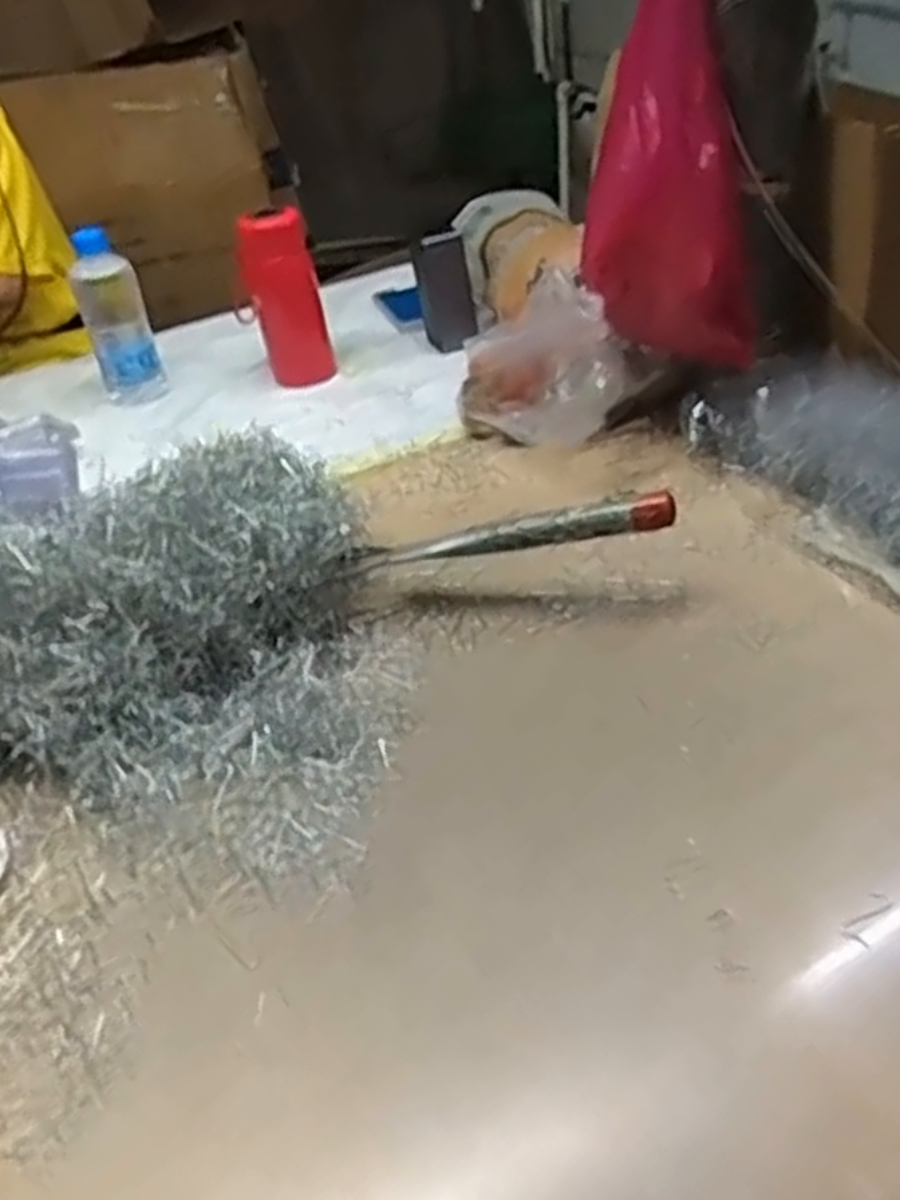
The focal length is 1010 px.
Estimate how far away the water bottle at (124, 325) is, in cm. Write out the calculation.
Edges: (86, 226), (141, 403)
Actual span ≈ 19.8 cm
Span in pixels = √((141 - 86)² + (403 - 226)²) = 185 px
Depth = focal length · actual span / span in pixels = 1010 · 19.8 / 185 = 108.1 cm
